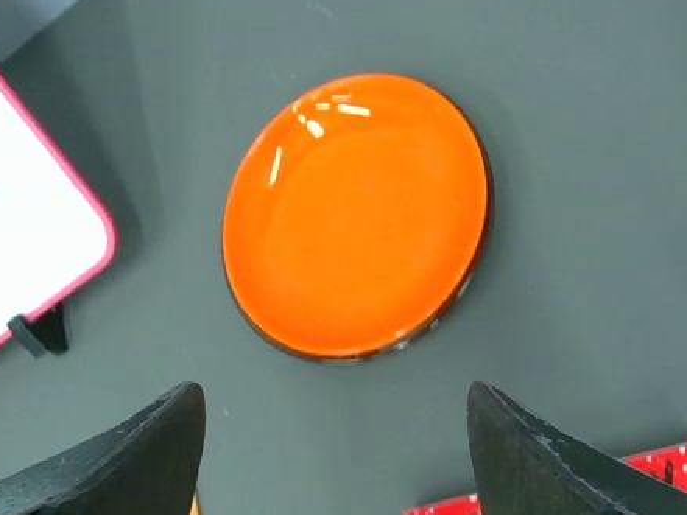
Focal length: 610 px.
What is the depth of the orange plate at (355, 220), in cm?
32.9
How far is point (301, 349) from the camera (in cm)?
31.3
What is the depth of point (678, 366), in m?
0.258
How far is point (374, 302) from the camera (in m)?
0.311
